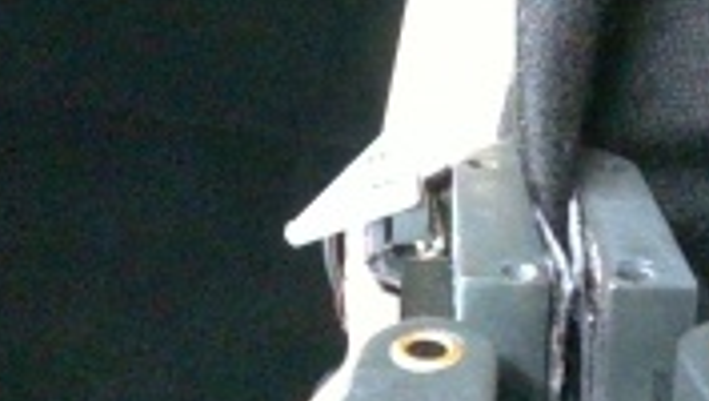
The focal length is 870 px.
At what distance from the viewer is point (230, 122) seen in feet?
4.508

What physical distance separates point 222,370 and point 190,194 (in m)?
0.313

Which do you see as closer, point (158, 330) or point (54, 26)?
point (54, 26)

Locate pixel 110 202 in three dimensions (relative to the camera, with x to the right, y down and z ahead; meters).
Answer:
(-0.353, 0.001, 1.335)

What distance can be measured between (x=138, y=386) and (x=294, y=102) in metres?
0.512

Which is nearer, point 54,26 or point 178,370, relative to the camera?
point 54,26

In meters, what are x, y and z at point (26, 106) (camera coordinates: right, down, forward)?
(-0.443, -0.131, 1.245)

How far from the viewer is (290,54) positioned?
138.0 cm

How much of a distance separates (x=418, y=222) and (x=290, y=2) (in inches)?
36.71

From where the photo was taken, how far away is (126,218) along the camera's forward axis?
1.351 metres

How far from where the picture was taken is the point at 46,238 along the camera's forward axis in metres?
1.310

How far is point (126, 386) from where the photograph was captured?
143.3 centimetres

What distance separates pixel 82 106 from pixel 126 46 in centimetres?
10.4

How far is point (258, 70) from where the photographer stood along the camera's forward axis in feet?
4.484

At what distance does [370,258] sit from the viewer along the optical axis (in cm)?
49.2

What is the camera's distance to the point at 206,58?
4.358ft

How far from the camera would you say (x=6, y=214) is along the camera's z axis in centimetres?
127.7

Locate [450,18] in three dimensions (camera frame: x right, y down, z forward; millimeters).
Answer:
(86, -162, 763)

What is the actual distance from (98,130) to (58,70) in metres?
0.101

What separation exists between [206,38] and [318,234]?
882 millimetres

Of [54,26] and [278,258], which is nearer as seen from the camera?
[54,26]
